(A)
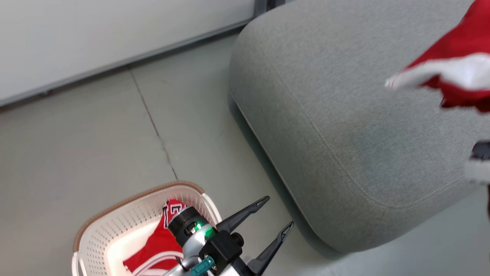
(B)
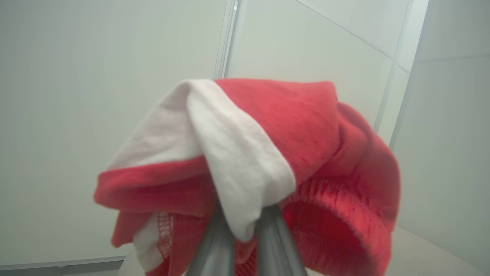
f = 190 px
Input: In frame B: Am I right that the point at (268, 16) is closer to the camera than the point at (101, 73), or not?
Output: No.
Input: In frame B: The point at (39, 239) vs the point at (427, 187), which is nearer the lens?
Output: The point at (39, 239).
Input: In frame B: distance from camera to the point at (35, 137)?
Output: 52.9 cm.
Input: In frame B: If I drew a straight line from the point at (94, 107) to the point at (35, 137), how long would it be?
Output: 17.7 cm.
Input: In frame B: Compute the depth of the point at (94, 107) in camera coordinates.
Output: 58.1 cm.
